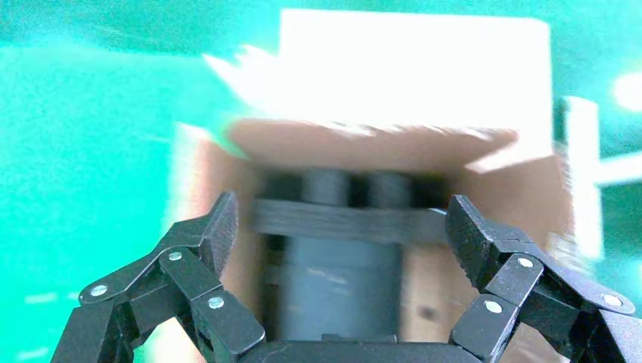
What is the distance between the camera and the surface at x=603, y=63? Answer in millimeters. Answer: 455 mm
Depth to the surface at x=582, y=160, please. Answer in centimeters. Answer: 45.2 cm
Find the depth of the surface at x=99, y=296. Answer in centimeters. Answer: 8.4 cm
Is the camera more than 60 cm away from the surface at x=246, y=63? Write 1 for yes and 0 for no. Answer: 0
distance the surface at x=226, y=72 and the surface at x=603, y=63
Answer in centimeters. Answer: 52.5 cm
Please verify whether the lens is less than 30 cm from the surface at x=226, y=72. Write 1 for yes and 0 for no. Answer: 0
